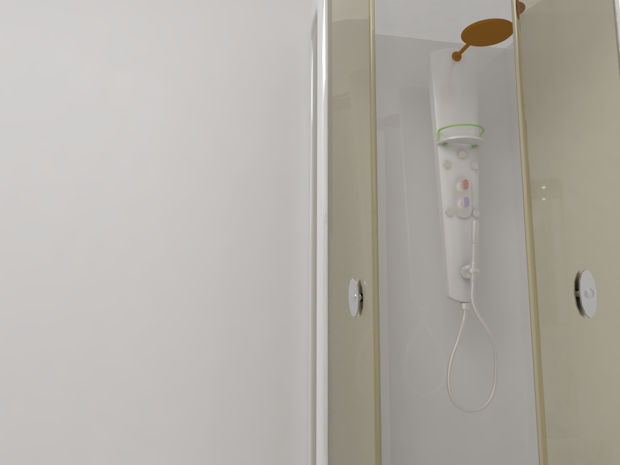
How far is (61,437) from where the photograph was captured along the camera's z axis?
1777mm

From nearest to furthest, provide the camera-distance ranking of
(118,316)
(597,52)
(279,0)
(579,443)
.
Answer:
(579,443)
(597,52)
(118,316)
(279,0)

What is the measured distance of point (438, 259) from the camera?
2.11 meters

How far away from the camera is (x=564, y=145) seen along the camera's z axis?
1290 mm

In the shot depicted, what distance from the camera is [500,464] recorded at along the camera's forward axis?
2.03 meters

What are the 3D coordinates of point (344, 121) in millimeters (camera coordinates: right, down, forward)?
(106, -339, 1636)

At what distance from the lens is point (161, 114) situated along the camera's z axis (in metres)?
2.01

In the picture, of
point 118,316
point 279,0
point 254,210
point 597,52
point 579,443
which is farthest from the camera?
point 279,0

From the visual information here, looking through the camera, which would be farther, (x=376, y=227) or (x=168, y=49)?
(x=168, y=49)

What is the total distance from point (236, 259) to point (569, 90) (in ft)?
3.98

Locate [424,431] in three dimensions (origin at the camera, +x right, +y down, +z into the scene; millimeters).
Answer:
(424, 739, 1996)

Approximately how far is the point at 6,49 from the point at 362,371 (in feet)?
5.52

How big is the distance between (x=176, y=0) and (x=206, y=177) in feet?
2.35

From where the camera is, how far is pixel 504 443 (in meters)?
2.05

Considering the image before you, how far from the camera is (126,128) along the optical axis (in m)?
1.98

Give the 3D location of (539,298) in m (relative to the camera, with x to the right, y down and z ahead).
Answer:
(0.53, 0.15, 1.24)

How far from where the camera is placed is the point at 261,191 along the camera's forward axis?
2043 millimetres

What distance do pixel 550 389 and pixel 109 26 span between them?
6.24 ft

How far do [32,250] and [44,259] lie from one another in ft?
0.16

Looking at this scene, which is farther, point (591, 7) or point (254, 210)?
point (254, 210)

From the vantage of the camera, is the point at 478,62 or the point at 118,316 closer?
the point at 118,316

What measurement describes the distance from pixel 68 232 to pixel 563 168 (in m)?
1.58

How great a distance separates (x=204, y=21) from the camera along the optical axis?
2103 mm
